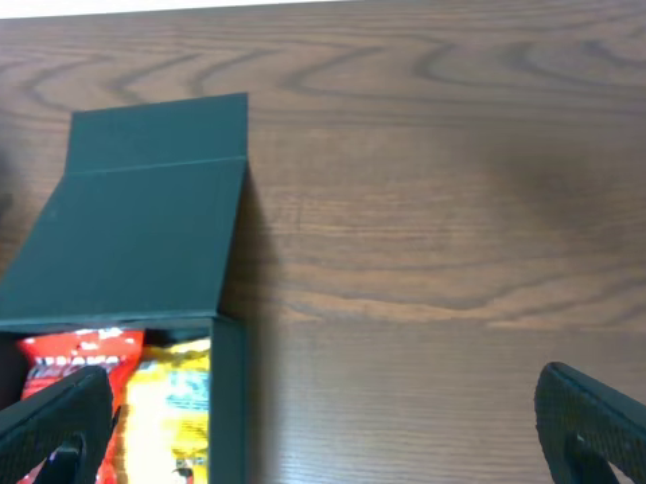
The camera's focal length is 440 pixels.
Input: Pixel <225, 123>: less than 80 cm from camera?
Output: Yep.
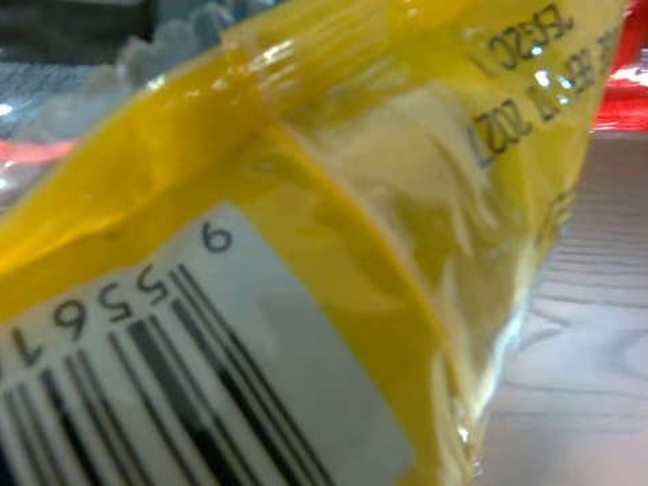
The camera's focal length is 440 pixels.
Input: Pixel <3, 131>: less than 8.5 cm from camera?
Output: Nope.
